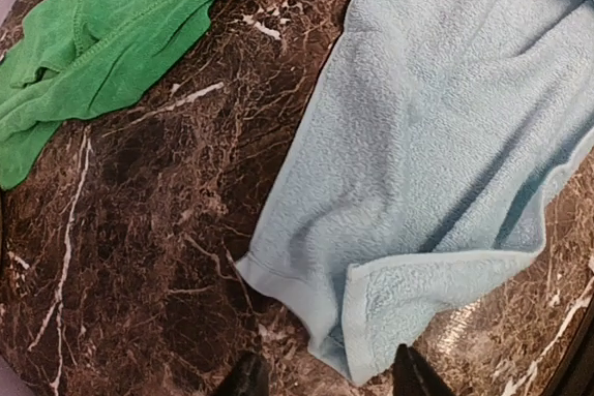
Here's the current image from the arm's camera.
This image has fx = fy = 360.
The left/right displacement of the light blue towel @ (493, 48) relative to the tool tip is 4.8in to the right.
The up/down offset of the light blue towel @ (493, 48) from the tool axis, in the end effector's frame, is 3.2in up.
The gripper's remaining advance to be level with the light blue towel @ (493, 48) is 7.3in.
